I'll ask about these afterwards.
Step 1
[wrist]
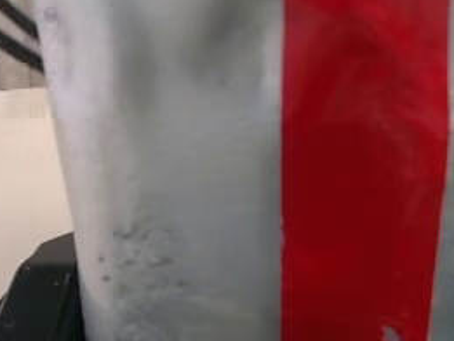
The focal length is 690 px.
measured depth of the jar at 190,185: 54 millimeters
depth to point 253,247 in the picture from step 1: 54 millimeters
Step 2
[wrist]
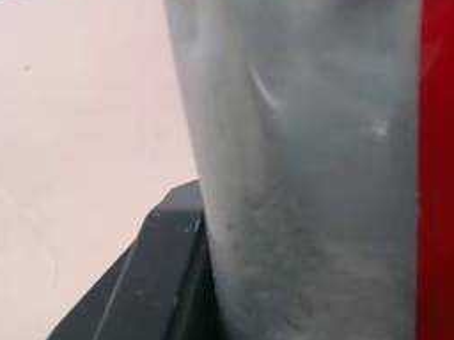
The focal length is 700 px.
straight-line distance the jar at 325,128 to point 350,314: 17 millimeters
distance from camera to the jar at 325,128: 53 millimeters
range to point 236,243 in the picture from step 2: 62 millimeters
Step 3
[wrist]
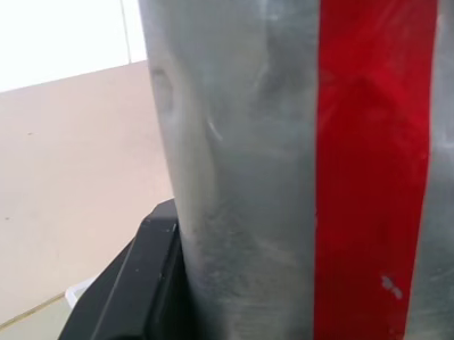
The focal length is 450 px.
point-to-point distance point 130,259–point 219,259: 16 millimeters
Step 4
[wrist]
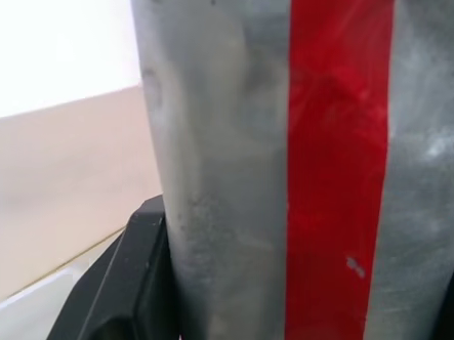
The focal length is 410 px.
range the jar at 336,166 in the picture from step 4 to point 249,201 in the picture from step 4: 13 millimeters
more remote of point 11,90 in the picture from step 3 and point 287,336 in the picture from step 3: point 11,90 in the picture from step 3
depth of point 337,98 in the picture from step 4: 55 millimeters
